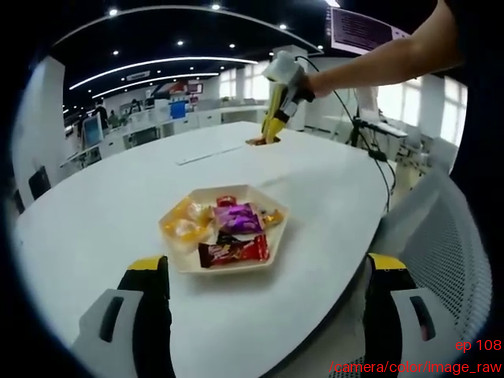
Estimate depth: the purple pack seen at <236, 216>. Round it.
Roughly 11 inches.
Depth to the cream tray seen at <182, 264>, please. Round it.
Its depth is about 7 inches.
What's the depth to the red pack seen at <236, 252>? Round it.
Close to 8 inches.
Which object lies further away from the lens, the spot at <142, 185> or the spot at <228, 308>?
The spot at <142, 185> is more distant.
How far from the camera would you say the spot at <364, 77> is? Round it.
Around 10 inches.
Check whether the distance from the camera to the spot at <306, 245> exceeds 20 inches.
nope
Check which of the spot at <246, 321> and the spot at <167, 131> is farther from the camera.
It's the spot at <167, 131>.
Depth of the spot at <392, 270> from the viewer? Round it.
Roughly 3 inches from the viewpoint.
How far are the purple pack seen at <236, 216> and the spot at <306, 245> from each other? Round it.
About 5 inches apart.
